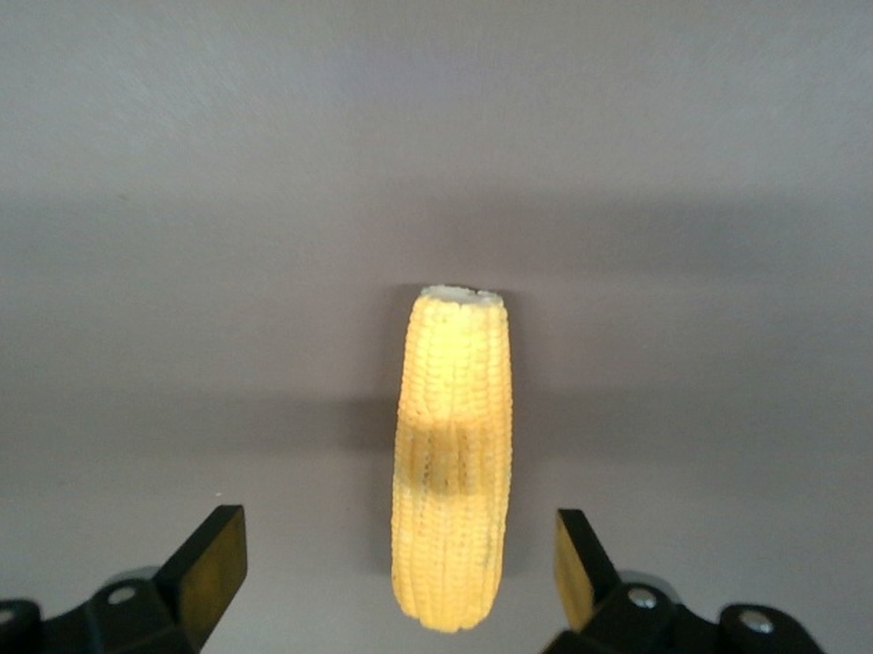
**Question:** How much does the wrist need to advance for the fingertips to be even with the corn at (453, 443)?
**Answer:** About 3.6 cm.

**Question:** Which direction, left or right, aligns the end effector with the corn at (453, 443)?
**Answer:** Right.

